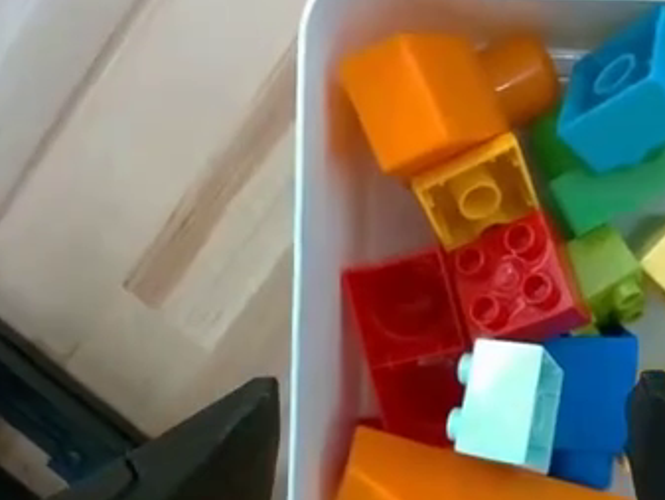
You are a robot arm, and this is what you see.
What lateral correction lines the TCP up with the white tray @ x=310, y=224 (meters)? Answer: Something like 0.030 m to the left.
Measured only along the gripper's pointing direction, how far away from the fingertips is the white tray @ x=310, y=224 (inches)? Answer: That'd be 2.4 in.
